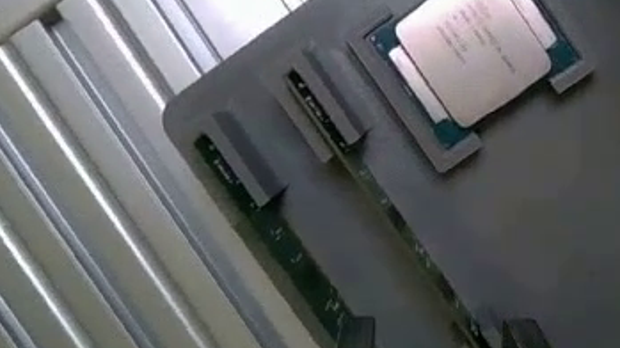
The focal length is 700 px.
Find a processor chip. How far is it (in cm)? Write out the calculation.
Position in the image: (476, 50)
Edge pixels: (427, 81), (523, 11)
Size in the image = sqrt((523 - 427)**2 + (81 - 11)**2) = 119 px
Actual size ~ 3.8 cm
Distance from the camera = focal length * actual size / size in the image = 700 * 3.8 / 119 = 22.4 cm
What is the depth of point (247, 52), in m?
0.247
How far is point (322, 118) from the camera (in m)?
0.224
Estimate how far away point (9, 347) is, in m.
0.269
